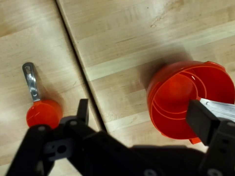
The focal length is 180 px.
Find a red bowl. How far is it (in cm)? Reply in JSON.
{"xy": [170, 130], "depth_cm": 31.0}
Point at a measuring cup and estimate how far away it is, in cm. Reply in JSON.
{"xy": [44, 113], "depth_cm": 33.4}
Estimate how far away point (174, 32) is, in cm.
31.7
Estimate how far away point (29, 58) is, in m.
0.32
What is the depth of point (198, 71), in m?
0.29
